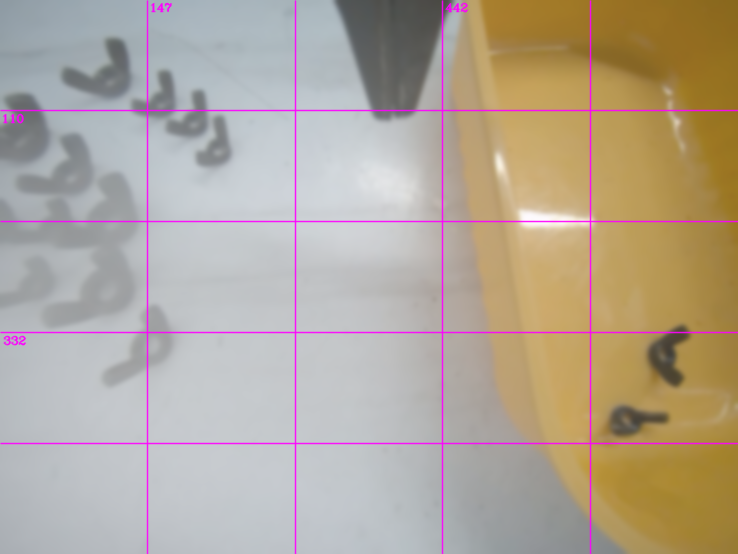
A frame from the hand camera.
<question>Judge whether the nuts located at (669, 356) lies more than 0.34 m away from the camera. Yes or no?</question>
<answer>no</answer>
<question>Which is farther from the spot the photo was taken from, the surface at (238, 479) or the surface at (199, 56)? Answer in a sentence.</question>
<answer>The farther one is the surface at (199, 56).</answer>
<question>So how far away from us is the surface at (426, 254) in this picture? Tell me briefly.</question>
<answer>Looks like 0.160 m.</answer>
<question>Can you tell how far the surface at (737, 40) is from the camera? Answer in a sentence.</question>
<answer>Its depth is about 0.148 m.</answer>
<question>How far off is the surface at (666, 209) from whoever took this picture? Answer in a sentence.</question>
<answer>It's 0.160 m away.</answer>
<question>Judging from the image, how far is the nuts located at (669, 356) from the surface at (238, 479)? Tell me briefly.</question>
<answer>Best guess: 0.210 m.</answer>
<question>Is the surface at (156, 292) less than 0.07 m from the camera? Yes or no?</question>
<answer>no</answer>
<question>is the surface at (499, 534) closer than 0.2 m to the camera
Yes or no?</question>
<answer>yes</answer>
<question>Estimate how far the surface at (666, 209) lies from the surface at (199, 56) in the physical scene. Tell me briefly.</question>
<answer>Somewhere around 0.276 m.</answer>
